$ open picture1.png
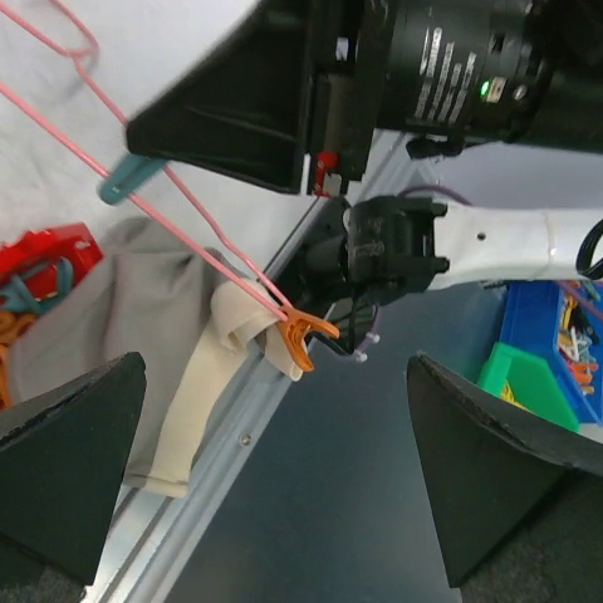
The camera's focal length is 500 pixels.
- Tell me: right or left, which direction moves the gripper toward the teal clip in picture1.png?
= left
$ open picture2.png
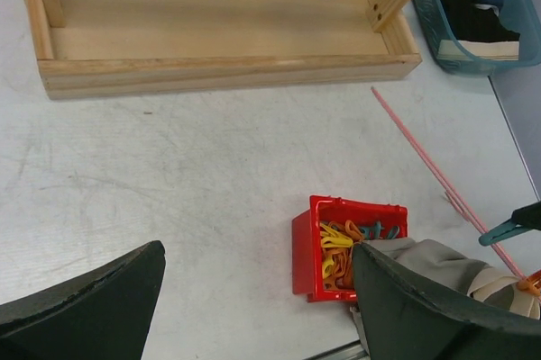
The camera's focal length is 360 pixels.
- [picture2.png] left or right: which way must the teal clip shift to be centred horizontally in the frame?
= left
